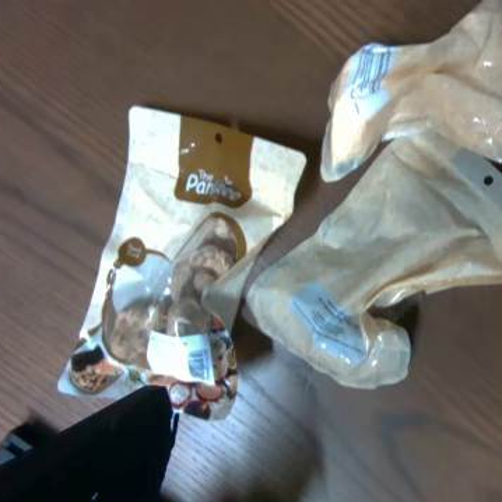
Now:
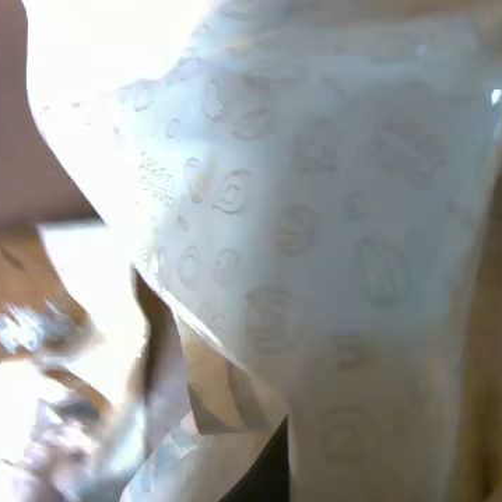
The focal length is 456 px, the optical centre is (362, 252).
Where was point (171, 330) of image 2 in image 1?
[289, 225]
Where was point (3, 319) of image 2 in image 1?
[196, 175]
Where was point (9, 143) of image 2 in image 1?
[237, 66]
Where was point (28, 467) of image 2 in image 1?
[190, 267]
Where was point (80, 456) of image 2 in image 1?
[218, 274]
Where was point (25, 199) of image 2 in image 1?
[233, 106]
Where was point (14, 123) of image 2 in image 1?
[245, 55]
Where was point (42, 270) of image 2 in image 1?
[238, 158]
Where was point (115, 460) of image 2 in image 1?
[228, 287]
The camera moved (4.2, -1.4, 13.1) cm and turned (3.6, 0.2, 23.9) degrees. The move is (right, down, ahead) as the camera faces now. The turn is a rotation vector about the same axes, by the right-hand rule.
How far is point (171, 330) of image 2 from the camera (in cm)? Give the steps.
Same point in image 1: (289, 225)
Lens distortion: small
Without the rotation = (289, 225) rotated by (-3.6, -0.2, -23.9) degrees = (289, 285)
Parallax in x = 289 - 171 = 118 px
Pixels from centre = 289 - 362 = -73 px
Depth = (focal length * move right - pixels from centre * move ahead) / parallax = (456 * 4.2 - (-73) * 13.1) / 118 = (1915.2 - (-956.3)) / 118 = 2871.5 / 118 = 24.3 cm
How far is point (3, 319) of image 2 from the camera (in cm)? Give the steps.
Same point in image 1: (196, 175)
Lens distortion: too large to triangulate
Depth by eye ~ 23.1 cm
